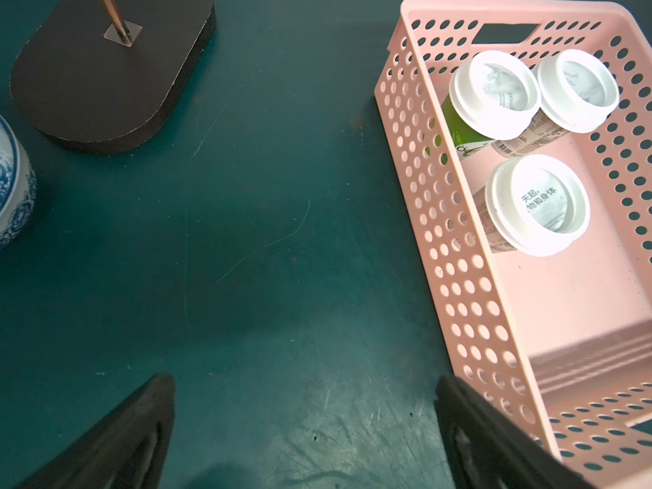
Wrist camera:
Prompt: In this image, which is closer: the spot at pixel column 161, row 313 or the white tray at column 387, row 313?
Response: I don't see any white tray in this image.

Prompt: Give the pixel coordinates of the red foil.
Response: I don't see the red foil anywhere in the frame.

